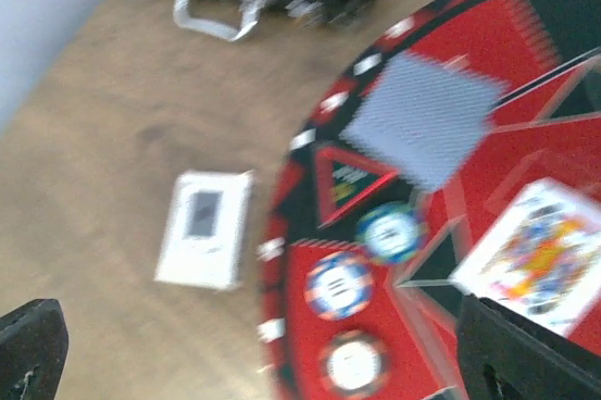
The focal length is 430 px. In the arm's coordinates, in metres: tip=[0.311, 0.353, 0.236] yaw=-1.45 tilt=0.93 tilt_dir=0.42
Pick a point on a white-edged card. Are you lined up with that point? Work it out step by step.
White-edged card: pixel (203, 228)
Going straight down, the gripper lands at: (381, 352)
Gap right in the image ≈ -0.127 m
Gap up in the image ≈ 0.094 m
Image right, in the arm's axes = (cos(yaw), sin(yaw)) = (cos(-1.45), sin(-1.45)) = (0.121, -0.993)
Image up, in the arm's axes = (-sin(yaw), cos(yaw)) = (0.993, 0.121)
Move = gap right × image right + gap up × image up = -0.127 × (0.121, -0.993) + 0.094 × (0.993, 0.121) = (0.078, 0.137) m
New position = tip + move = (0.311, 0.353) + (0.078, 0.137) = (0.389, 0.490) m
Length of the move = √(0.078² + 0.137²) = 0.158 m
Lined up (within 0.02 m)? 0.158 ≥ 0.02, so no
